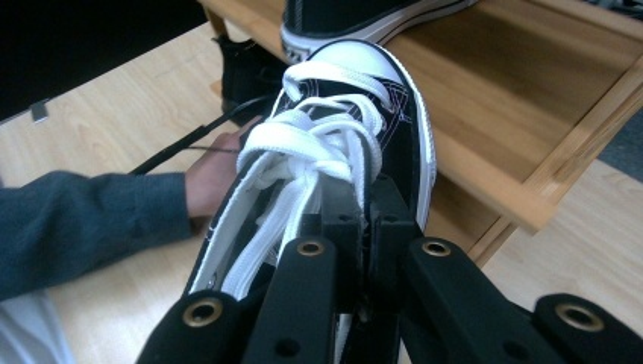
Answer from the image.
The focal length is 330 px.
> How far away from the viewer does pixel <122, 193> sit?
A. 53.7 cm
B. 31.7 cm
B. 31.7 cm
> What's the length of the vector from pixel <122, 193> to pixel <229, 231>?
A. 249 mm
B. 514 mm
A. 249 mm
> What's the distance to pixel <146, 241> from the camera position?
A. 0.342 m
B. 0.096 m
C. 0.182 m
A. 0.342 m
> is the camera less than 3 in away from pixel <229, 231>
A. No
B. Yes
A. No
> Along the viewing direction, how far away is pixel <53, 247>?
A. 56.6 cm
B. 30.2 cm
B. 30.2 cm
